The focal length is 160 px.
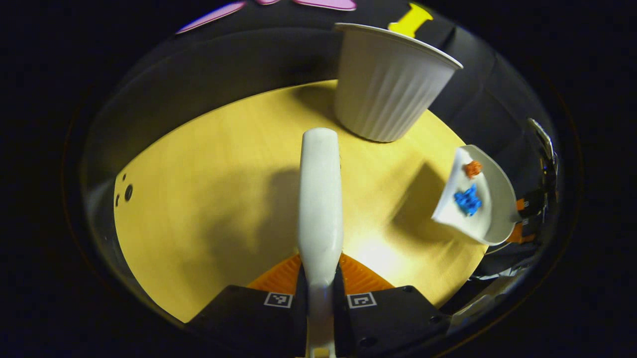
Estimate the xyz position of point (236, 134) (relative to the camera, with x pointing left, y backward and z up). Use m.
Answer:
(0.138, -0.234, 0.092)

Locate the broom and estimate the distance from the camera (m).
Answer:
(320, 198), 0.108 m

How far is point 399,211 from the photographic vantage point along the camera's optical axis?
204mm

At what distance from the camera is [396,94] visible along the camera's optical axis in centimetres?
14.7

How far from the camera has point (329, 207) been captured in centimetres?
10.5

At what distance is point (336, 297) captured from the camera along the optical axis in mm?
72

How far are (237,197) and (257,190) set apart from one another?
0.029 m

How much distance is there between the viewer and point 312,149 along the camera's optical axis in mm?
125

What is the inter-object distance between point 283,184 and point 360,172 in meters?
0.109

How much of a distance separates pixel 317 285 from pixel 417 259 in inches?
6.96

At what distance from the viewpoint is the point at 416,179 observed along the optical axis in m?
0.229

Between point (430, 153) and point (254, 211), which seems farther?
point (430, 153)

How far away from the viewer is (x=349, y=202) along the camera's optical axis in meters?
0.203

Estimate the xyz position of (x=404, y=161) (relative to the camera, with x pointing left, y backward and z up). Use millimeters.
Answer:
(-148, -242, 39)

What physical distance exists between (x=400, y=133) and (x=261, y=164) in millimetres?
225

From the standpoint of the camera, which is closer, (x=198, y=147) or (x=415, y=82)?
(x=415, y=82)

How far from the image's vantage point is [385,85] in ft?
0.468

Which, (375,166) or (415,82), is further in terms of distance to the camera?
(375,166)
